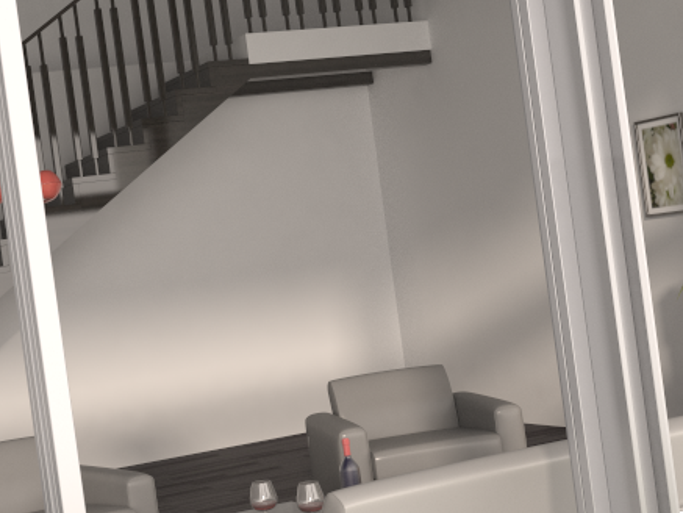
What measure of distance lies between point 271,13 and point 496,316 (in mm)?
3647

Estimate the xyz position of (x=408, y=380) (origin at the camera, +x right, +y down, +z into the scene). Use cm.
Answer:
(36, 67, 757)

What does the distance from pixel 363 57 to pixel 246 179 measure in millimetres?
1370

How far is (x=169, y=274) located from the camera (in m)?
10.5

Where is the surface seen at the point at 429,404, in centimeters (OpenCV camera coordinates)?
(46, 79, 753)

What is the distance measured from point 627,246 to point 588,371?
0.36 metres

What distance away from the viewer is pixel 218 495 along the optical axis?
852 cm

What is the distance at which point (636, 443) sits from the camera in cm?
389

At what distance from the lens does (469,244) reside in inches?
409

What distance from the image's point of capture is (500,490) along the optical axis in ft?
14.2

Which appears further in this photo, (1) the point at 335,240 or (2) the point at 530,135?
(1) the point at 335,240

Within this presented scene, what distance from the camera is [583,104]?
3.89 m

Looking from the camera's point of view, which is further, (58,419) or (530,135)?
(530,135)

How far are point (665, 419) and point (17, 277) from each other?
6.15 ft

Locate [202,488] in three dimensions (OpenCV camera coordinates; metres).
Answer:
(-0.89, 1.49, 8.82)

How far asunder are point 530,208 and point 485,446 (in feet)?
10.2

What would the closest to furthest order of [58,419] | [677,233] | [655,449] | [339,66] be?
[58,419] < [655,449] < [677,233] < [339,66]

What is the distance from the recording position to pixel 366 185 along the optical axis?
37.2ft

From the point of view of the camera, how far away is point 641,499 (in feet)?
12.8

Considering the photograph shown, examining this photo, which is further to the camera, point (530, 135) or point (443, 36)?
point (443, 36)

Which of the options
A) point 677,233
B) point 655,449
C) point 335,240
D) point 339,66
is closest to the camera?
point 655,449

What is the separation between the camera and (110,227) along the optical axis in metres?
10.3

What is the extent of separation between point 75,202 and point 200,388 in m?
2.10
